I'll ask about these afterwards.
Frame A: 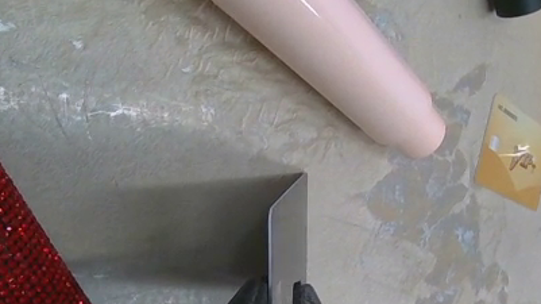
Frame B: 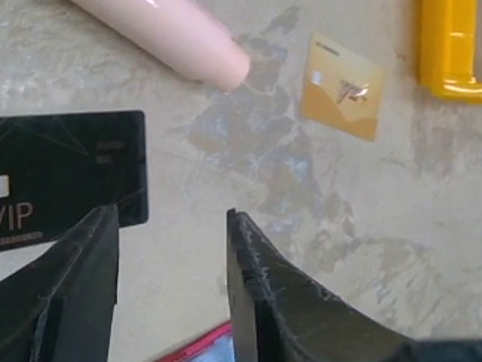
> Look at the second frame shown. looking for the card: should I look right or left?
left
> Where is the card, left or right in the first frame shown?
right
